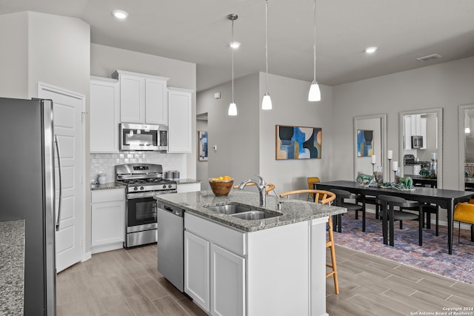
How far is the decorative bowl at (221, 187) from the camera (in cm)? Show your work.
Edges: (209, 181), (233, 181)
Real size ~ 24.2 cm
Apparent size = 233 - 209 = 24 px
Focal length ~ 310 px
Distance from the camera = focal length * real size / apparent size = 310 * 24.2 / 24 = 312.6 cm
